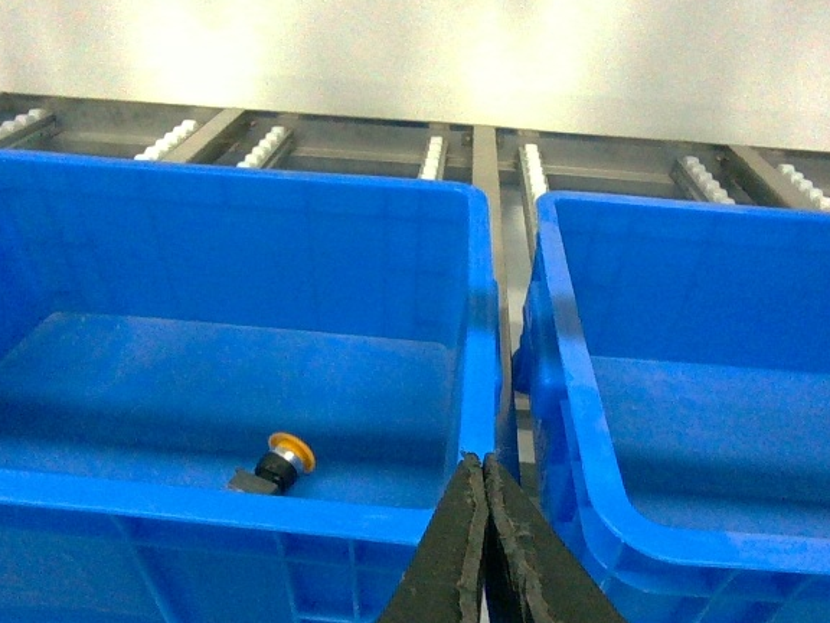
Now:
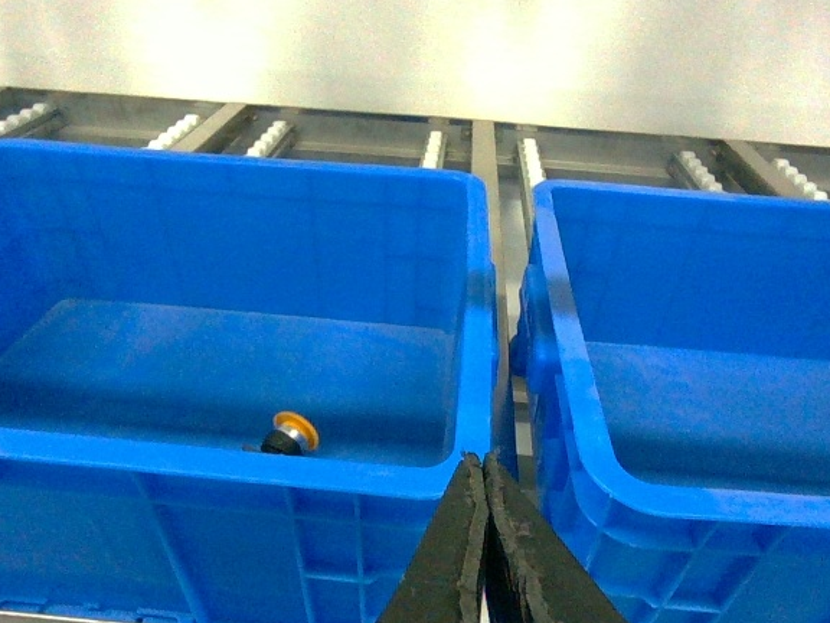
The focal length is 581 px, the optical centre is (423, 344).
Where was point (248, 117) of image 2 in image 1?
[246, 123]
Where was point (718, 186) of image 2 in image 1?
[723, 193]
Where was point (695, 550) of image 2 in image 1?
[712, 595]
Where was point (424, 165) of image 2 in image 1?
[424, 173]
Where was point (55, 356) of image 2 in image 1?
[45, 372]
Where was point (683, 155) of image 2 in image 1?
[687, 160]
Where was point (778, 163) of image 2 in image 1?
[784, 169]
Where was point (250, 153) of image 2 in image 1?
[246, 161]
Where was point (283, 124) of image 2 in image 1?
[281, 130]
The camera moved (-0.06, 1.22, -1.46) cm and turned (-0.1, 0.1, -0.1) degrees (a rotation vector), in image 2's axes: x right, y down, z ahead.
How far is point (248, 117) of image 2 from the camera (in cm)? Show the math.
Same point in image 1: (246, 123)
Lens distortion: small
Corrected for the turn = (246, 123) rotated by (0.1, -0.1, 0.1) degrees = (245, 121)
Shift in y = 121 - 117 = 4 px, too small to triangulate
Estimated depth ≈ 107.6 cm
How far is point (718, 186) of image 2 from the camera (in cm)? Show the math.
Same point in image 1: (723, 193)
Lens distortion: small
Corrected for the turn = (723, 193) rotated by (0.1, -0.1, 0.1) degrees = (722, 193)
Shift in y = 193 - 186 = 7 px, too small to triangulate
Estimated depth ≈ 92.3 cm
